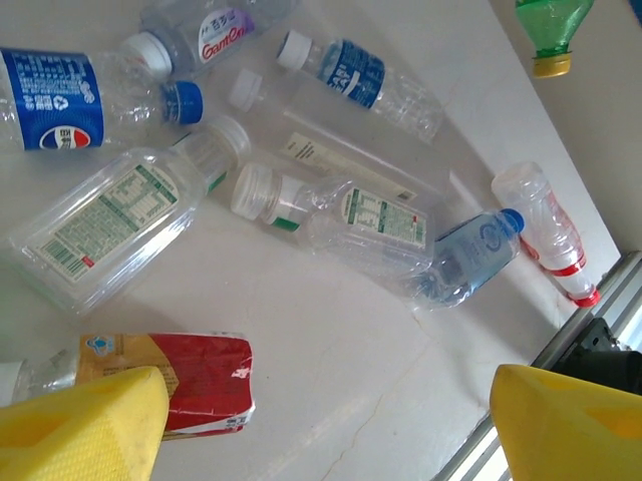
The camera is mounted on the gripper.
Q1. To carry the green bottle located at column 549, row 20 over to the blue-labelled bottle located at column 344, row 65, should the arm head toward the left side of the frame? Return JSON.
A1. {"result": "yes"}

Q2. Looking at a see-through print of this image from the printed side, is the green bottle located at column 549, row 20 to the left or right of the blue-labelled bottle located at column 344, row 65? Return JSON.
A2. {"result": "right"}

